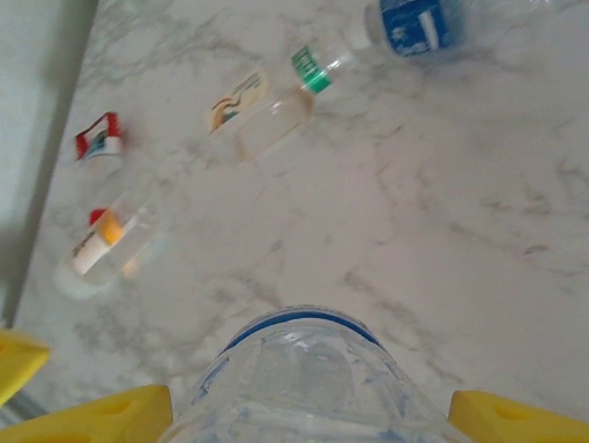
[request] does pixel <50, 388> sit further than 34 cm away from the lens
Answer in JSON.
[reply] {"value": true}
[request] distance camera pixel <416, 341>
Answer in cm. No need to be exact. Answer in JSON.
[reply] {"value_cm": 34}
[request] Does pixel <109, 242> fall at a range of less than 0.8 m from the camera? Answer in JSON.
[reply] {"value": true}
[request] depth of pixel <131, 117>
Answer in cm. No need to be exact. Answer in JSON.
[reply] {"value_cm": 62}
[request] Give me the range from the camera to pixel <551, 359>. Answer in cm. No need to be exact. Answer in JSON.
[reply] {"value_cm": 29}
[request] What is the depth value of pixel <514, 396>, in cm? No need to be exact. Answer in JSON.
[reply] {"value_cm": 29}
